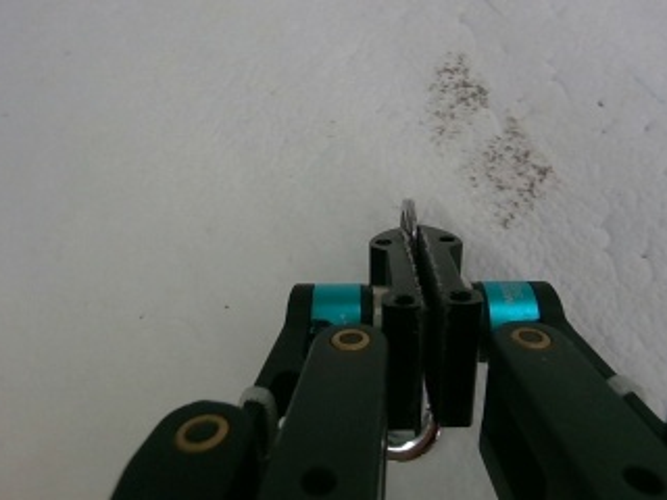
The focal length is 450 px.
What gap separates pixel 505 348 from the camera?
0.064 metres

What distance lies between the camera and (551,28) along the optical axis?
0.407ft

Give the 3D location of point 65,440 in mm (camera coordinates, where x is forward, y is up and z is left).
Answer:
(148, -60, 84)

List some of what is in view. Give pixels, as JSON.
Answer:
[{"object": "thin metal ring", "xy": [407, 221]}]

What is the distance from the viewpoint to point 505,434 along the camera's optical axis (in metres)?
0.066

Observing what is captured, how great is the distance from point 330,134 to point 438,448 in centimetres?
9.3

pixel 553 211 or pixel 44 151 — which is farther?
pixel 44 151

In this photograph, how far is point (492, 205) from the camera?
120mm

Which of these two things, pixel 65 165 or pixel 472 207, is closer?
pixel 472 207

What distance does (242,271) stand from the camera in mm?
140

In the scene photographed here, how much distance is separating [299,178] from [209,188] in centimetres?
3.1

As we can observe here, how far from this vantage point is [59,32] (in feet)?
0.613

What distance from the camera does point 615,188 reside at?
0.111 m

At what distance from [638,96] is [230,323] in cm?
13.0

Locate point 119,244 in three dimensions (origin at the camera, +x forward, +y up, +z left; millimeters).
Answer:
(156, 2, 71)

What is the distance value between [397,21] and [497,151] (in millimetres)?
54

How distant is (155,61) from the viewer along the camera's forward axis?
0.168m

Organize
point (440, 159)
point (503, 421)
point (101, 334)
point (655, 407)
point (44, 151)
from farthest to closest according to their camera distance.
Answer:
point (44, 151)
point (101, 334)
point (440, 159)
point (655, 407)
point (503, 421)
